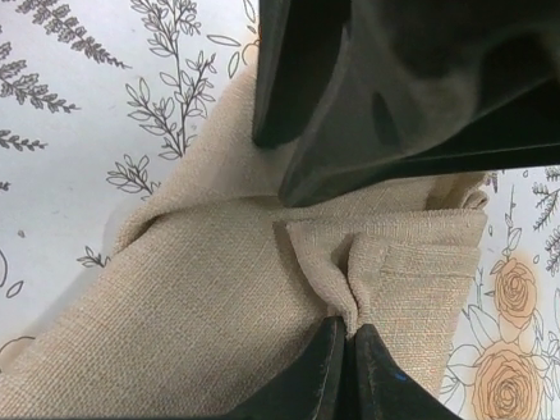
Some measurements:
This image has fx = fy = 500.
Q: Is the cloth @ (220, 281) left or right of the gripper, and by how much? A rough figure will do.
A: 3 centimeters left
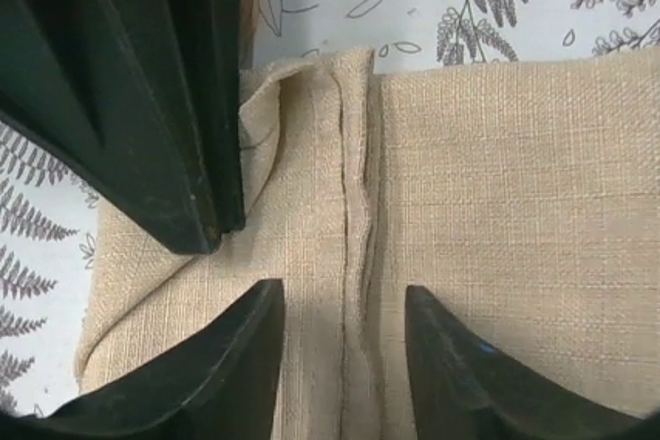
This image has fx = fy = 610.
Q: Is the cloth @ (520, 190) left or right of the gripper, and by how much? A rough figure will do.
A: 4 centimeters right
